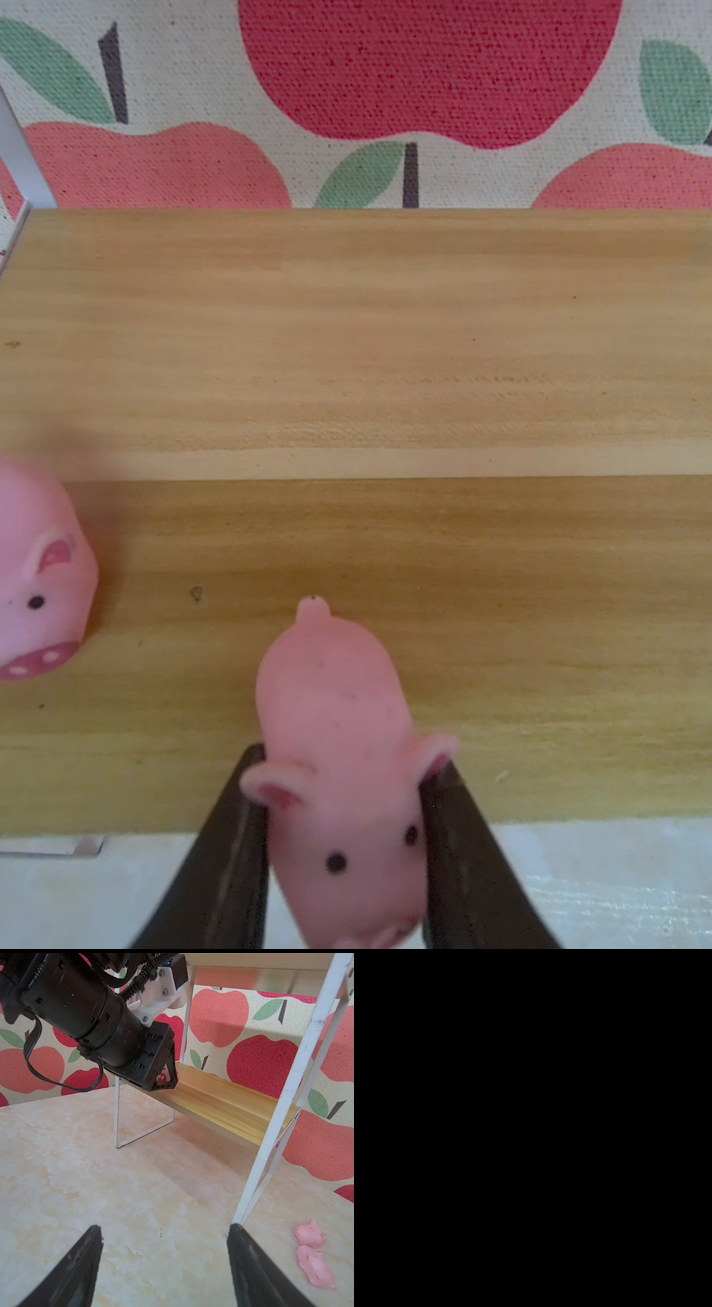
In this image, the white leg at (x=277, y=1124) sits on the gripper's right.
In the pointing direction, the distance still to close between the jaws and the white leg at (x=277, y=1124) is 12 centimetres.
